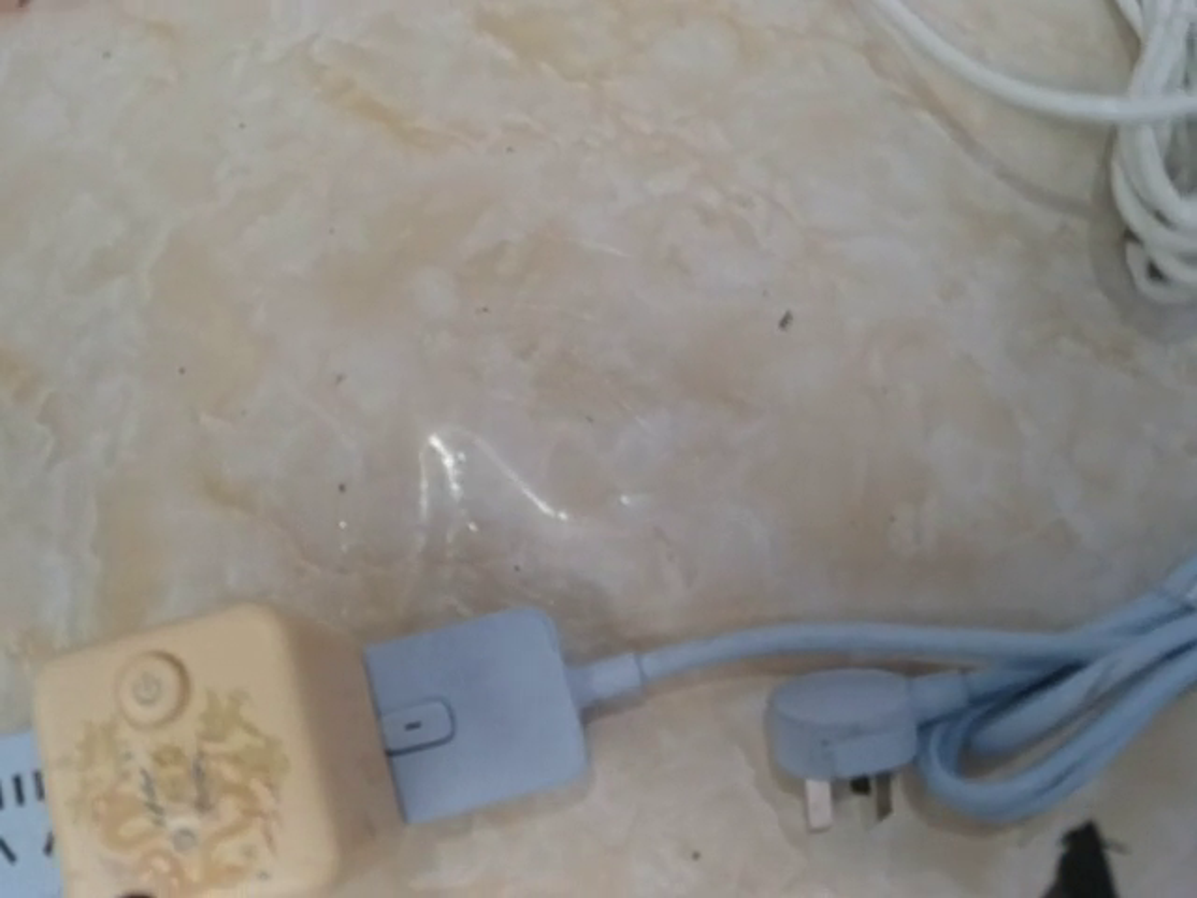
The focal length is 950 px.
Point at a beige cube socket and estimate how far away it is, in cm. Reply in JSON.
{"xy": [214, 756], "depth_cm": 16.0}
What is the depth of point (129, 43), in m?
0.311
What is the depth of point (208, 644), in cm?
16.7
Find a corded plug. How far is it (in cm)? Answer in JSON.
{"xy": [842, 724], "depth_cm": 21.3}
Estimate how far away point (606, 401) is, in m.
0.271
